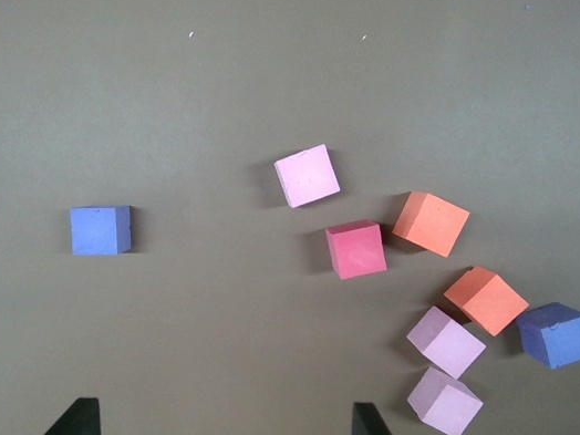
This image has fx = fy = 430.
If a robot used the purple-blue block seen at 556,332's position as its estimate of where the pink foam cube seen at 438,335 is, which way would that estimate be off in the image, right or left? Right.
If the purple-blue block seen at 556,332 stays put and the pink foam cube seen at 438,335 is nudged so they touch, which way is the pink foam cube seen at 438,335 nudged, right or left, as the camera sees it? Right.
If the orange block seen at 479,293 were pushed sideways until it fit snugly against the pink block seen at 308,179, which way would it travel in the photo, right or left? Left.
